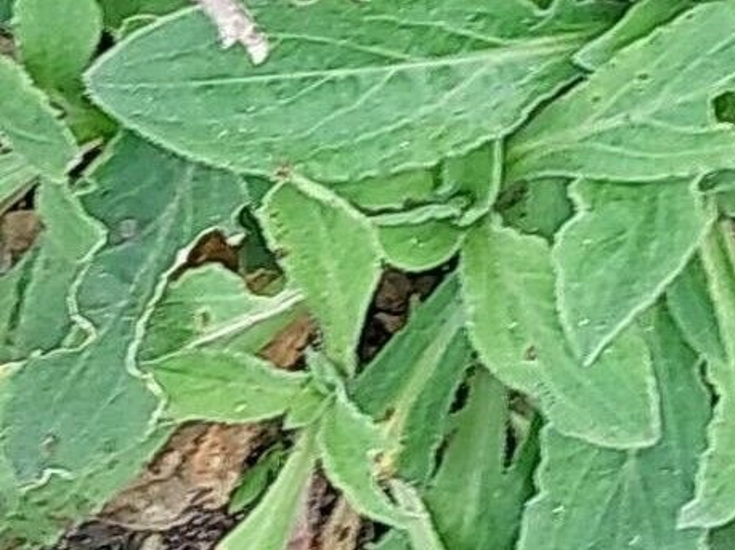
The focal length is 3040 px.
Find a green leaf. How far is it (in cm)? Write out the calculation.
Pixel: (349, 77)
Edge pixels: (98, 101), (589, 34)
Apparent size = sqrt((589 - 98)^2 + (101 - 34)^2) = 496 px
Physical size: about 7.8 cm
Distance = focal length * physical size / apparent size = 3040 * 7.8 / 496 = 47.8 cm
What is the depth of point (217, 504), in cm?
58.7
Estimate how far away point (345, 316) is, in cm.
48.8
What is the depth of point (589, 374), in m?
0.48
